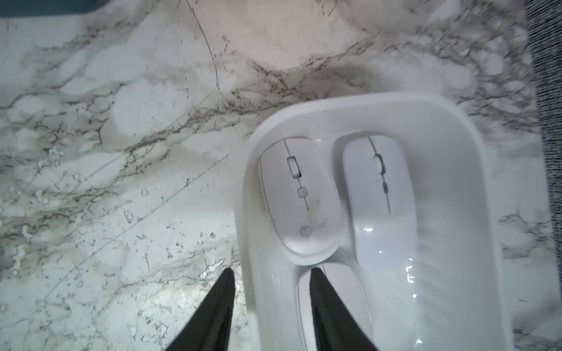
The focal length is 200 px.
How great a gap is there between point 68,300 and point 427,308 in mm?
293

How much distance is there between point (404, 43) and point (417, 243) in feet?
0.591

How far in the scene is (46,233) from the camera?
15.7 centimetres

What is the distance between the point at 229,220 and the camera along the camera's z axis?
0.173 meters

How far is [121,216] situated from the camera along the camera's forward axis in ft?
0.538

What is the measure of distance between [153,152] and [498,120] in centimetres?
34.5

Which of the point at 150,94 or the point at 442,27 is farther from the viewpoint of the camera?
the point at 442,27

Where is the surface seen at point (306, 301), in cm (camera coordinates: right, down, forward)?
(2.6, 10.1, 16.3)

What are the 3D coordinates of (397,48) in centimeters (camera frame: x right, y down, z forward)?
(12.2, -11.4, 19.6)

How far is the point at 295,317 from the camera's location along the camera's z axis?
0.175m

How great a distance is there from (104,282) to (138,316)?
3.8cm

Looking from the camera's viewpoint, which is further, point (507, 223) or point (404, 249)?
point (507, 223)

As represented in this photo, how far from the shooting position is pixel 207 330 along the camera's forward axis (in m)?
0.061

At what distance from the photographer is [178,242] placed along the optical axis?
0.551ft

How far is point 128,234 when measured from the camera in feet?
0.538

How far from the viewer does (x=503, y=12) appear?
212 millimetres

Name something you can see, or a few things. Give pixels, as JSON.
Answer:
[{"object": "white box", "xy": [365, 100]}]

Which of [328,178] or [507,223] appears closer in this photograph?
[328,178]
